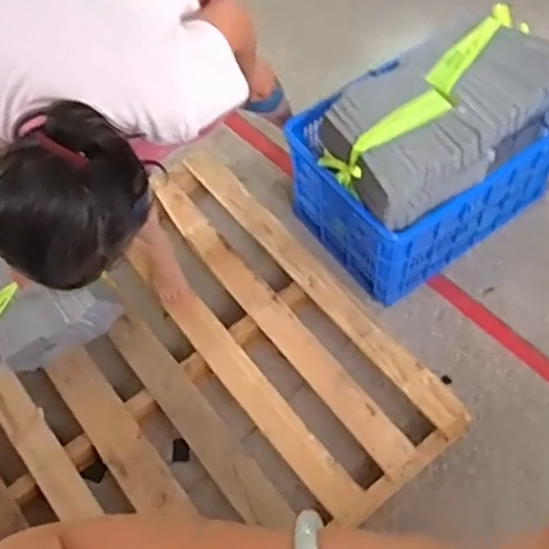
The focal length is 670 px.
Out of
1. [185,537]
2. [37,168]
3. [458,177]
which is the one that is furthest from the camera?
[458,177]

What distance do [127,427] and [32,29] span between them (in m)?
0.799

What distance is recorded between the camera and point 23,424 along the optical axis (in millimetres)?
1429

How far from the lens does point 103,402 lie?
1.440 meters

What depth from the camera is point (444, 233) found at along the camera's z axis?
1490 millimetres

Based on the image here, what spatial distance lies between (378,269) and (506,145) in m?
0.415

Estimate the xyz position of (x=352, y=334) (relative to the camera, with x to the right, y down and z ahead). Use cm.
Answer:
(18.1, 14.0, 151.3)

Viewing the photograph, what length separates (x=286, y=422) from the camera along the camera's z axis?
1.379 metres

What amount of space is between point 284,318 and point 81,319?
43.4 cm

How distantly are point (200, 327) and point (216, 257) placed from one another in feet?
0.593

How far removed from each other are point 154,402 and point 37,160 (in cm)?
75.4

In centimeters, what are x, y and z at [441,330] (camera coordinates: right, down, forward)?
(39.9, 13.5, 156.5)

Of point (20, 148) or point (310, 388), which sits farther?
point (310, 388)

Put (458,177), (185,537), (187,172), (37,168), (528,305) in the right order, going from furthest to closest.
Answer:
(187,172) > (528,305) > (458,177) > (37,168) > (185,537)

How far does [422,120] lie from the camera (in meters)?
1.343

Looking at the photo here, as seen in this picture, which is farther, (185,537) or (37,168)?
(37,168)

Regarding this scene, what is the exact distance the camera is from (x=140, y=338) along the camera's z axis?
5.009ft

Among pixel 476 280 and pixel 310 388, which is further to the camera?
pixel 476 280

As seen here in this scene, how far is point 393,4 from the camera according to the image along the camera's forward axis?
2.322 m

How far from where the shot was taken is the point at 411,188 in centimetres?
132.3

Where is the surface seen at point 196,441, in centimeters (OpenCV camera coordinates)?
(-16.3, 35.9, 142.7)

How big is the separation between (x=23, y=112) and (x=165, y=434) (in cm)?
76.2

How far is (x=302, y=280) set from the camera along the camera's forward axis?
5.216 feet
